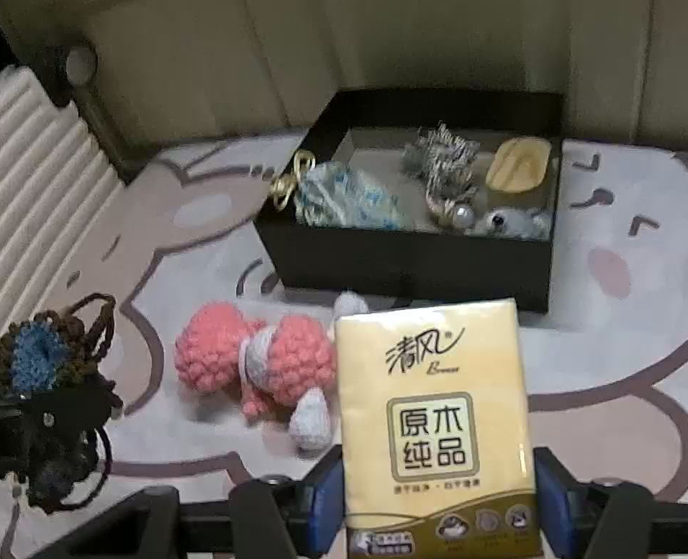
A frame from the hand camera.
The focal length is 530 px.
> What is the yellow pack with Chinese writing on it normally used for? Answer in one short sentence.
It holds paper tissues for wiping the face, hands or nose.
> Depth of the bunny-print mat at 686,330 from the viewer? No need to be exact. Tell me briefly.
The bunny-print mat at 686,330 sits about 29 centimeters away.
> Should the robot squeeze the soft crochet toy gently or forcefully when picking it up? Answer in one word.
Gently
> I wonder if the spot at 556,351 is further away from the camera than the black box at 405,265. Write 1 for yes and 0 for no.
0
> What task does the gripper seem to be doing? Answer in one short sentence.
It seems to be picking up or moving a yellow tissue pack.
